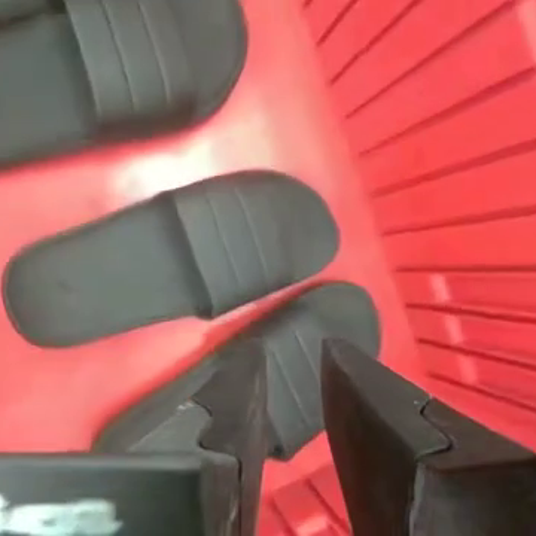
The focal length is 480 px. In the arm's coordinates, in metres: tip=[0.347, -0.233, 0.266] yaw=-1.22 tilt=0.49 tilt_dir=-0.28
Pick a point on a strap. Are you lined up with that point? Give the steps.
Strap: pixel (125, 29)
Spot straight below the gripper: (161, 306)
Gap right in the image ≈ -0.028 m
Gap up in the image ≈ 0.177 m
Image right, in the arm's axes = (cos(yaw), sin(yaw)) = (cos(-1.22), sin(-1.22)) = (0.344, -0.939)
Image up, in the arm's axes = (-sin(yaw), cos(yaw)) = (0.939, 0.344)
Move = gap right * image right + gap up * image up = -0.028 * (0.344, -0.939) + 0.177 * (0.939, 0.344) = (0.157, 0.087) m
Goal = tip + move = (0.347, -0.233) + (0.157, 0.087) = (0.504, -0.146) m
Distance to move = sqrt(0.157^2 + 0.087^2) = 0.179 m
Lined up (within 0.02 m)? 0.179 >= 0.02, so no
